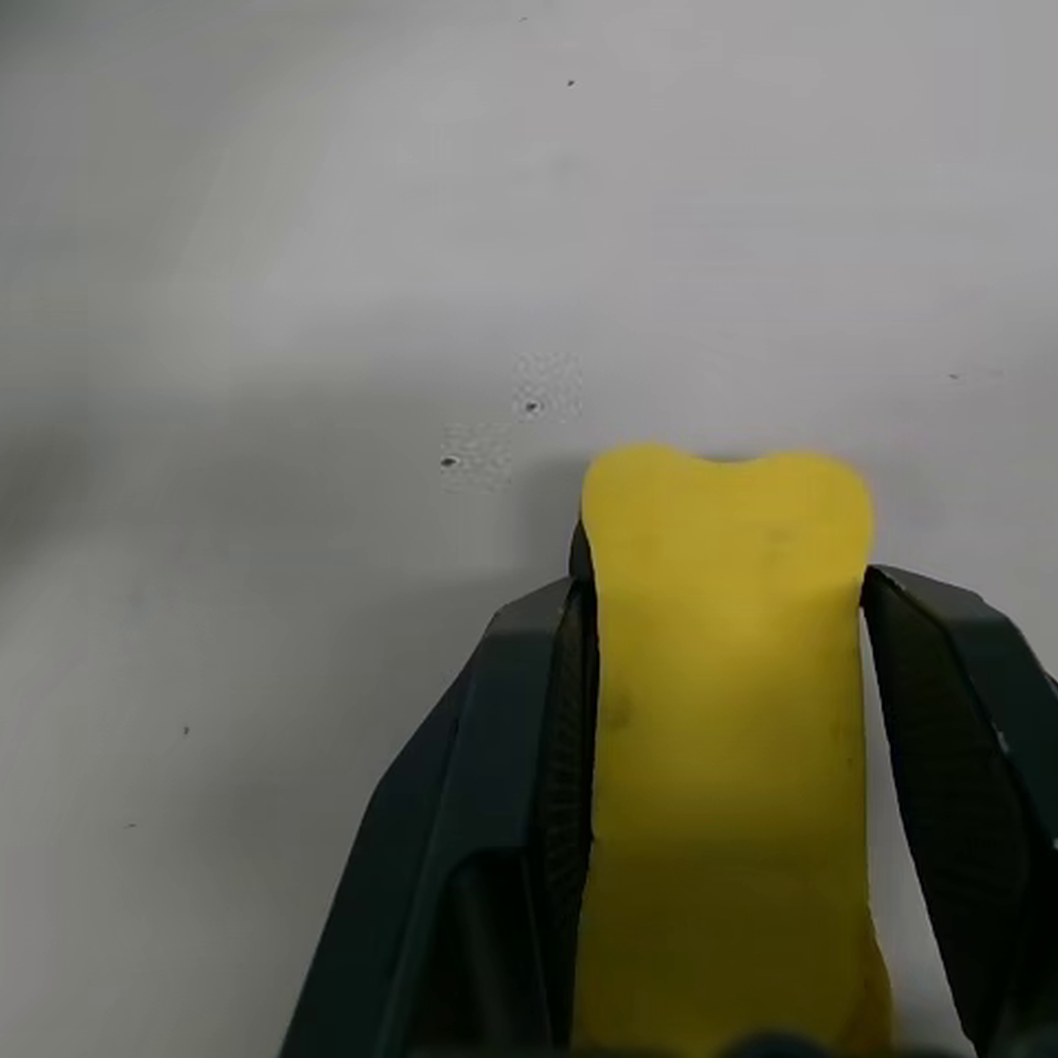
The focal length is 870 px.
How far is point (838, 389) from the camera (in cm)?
12.7
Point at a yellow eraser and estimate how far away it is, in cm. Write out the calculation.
Position in the image: (721, 728)
Edges: (596, 751), (862, 751)
Size in pixels = 862 − 596 = 266 px
Real size ≈ 2.7 cm
Distance = focal length × real size ÷ size in pixels = 870 × 2.7 ÷ 266 = 8.8 cm
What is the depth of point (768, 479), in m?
0.102
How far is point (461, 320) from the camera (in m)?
0.131
